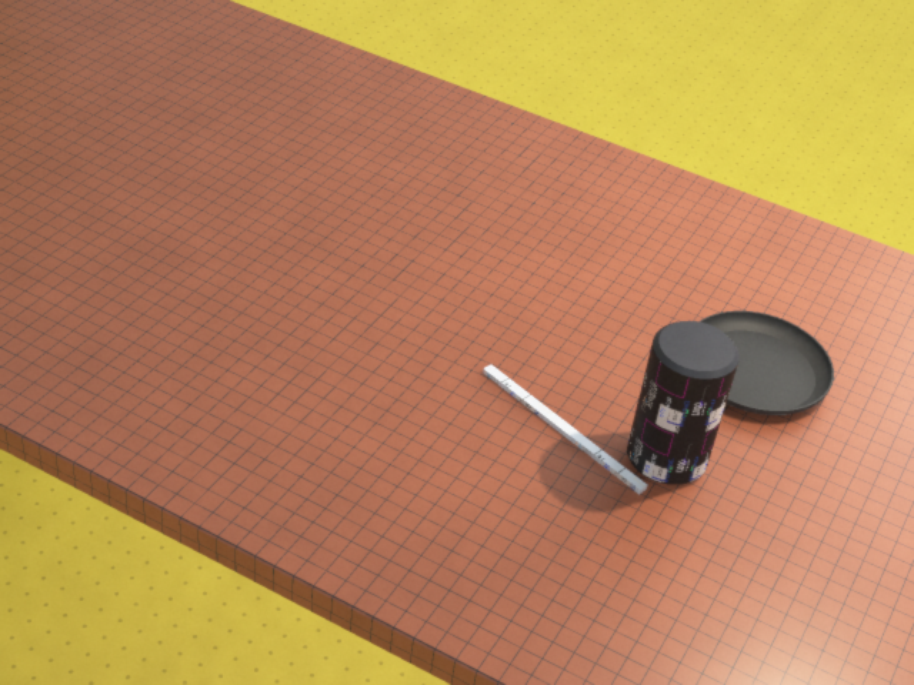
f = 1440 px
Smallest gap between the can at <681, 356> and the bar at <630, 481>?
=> Approx. 0.006 m
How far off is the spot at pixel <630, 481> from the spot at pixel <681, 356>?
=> Approx. 0.120 m
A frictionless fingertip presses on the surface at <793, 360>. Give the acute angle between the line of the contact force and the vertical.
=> Approx. 0°
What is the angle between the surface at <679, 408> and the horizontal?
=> Approx. 90°
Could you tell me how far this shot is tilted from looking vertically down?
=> Approx. 49°
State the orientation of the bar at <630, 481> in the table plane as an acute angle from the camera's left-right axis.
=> Approx. 47°
